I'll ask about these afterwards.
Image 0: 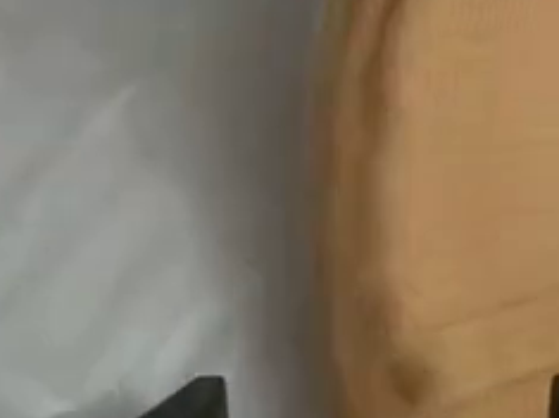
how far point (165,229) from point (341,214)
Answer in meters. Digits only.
0.035
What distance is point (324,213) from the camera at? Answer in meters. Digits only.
0.148
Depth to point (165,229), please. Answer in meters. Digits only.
0.129
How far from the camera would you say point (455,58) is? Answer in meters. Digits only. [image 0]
0.175
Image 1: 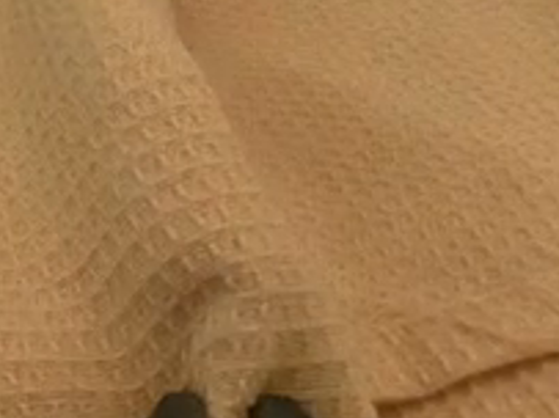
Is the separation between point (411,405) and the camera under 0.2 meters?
yes
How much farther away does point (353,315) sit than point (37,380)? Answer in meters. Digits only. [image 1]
0.034
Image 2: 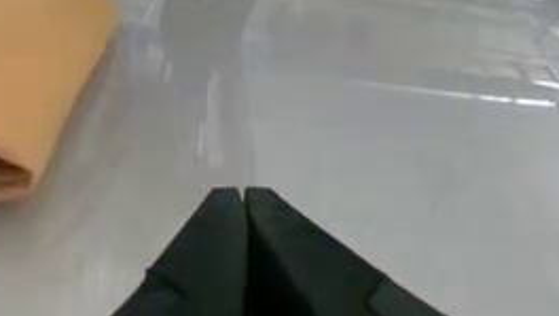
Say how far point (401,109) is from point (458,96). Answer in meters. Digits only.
0.054
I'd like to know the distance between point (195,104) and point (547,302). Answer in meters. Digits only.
0.194
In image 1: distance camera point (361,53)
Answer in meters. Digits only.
0.185
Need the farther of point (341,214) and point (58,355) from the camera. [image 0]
point (341,214)
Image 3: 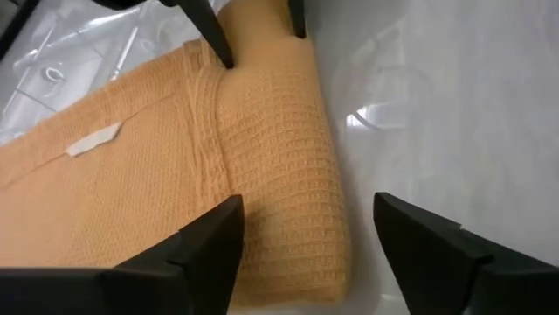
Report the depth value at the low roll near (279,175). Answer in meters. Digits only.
0.123
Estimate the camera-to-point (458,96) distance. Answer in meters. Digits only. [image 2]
0.469
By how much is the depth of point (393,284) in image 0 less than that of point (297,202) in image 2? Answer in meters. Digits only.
0.184
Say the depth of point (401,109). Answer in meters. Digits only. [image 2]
0.437
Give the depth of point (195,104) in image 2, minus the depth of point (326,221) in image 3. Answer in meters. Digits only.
0.270
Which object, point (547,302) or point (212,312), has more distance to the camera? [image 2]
point (547,302)
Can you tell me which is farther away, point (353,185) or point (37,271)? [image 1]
point (353,185)
